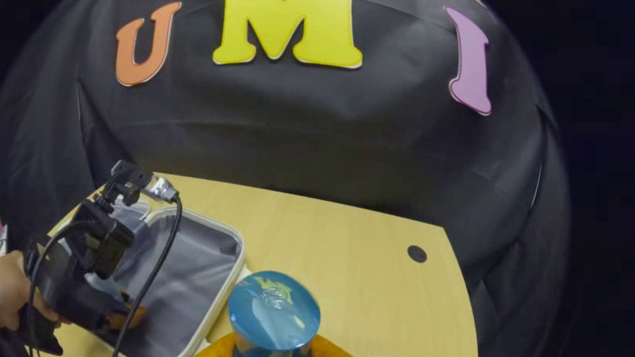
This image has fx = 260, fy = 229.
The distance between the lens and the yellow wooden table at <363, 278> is 460 millimetres.
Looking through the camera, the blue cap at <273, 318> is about 78 millimetres away.
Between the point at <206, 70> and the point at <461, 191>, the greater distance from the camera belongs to the point at <461, 191>.
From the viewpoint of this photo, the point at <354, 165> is 694 millimetres away.
